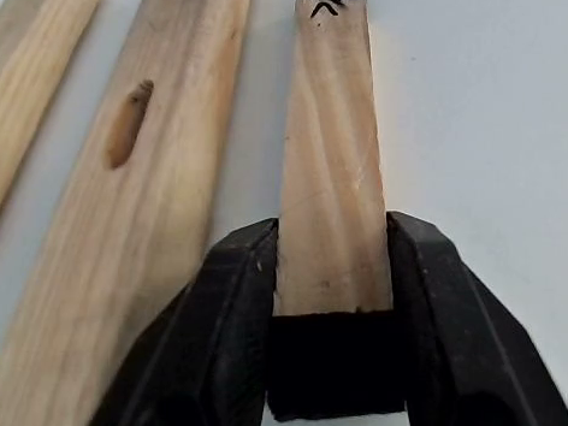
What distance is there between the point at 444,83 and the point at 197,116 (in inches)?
3.45

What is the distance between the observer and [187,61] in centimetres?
13.7

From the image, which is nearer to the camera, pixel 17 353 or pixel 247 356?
pixel 247 356

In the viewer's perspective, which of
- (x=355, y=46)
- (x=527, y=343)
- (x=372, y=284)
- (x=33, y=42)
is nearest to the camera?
(x=527, y=343)

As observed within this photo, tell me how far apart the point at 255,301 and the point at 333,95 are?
6.9 cm

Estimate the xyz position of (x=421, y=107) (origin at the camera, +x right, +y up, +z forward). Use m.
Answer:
(0.049, 0.037, 0.124)

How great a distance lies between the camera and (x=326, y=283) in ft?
0.285

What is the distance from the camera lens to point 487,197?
0.343 feet

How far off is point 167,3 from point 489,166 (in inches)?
5.72

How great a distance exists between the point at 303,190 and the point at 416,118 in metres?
0.054

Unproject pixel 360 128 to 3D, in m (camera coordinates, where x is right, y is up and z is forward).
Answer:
(0.023, 0.025, 0.106)

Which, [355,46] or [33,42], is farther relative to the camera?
[33,42]

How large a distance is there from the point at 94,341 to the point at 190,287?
0.046m

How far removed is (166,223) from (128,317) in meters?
0.028

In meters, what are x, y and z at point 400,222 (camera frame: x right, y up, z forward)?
(0.028, -0.002, 0.087)

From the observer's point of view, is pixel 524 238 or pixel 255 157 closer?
pixel 524 238

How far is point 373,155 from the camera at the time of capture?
3.97 inches

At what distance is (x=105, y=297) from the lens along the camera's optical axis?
10.4cm

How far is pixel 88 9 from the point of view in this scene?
0.207 meters

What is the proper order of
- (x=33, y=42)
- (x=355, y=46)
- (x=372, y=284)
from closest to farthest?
1. (x=372, y=284)
2. (x=355, y=46)
3. (x=33, y=42)

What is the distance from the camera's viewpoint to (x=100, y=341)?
0.323 ft

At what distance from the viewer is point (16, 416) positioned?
98 mm

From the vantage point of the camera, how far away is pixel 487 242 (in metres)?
0.100
